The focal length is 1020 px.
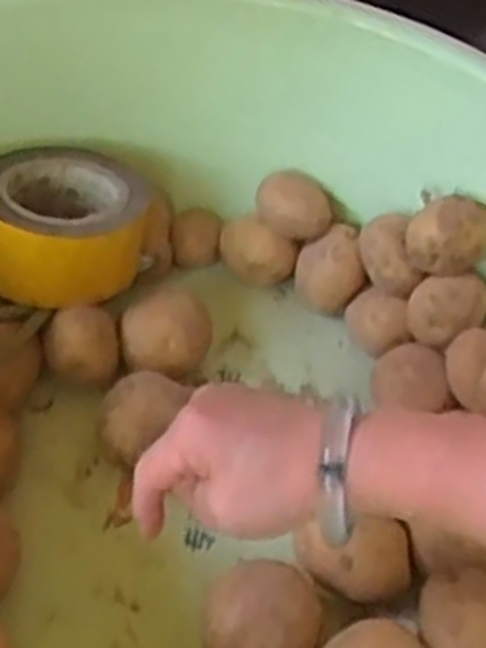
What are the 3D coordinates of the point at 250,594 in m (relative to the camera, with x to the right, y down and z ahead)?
(0.004, 0.150, 0.607)

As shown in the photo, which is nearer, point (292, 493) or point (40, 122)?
point (292, 493)

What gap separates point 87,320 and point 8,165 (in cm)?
12.7

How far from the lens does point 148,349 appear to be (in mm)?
721

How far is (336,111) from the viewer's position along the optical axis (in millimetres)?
787

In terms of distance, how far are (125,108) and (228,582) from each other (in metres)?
0.377

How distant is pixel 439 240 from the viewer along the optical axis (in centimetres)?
68.9

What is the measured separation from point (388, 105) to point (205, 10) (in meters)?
0.157

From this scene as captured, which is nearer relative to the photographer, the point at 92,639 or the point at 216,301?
the point at 92,639

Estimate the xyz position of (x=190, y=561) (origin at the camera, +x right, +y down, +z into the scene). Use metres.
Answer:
(-0.033, 0.146, 0.670)

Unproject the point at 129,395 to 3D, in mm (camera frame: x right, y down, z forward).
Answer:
(-76, 46, 691)

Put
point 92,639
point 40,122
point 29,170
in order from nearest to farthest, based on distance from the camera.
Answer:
point 92,639 → point 29,170 → point 40,122

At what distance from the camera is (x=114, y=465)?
681 mm

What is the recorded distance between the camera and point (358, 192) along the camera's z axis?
0.839m

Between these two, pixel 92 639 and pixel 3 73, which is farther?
pixel 3 73

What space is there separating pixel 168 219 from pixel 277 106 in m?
0.128

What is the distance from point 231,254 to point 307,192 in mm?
82

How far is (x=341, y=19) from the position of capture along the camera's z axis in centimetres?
73.3

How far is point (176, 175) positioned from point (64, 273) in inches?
7.52

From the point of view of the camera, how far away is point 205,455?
0.488 metres

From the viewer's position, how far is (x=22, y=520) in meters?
0.668

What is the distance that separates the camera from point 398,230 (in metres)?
0.740

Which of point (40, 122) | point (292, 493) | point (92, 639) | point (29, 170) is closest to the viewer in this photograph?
point (292, 493)
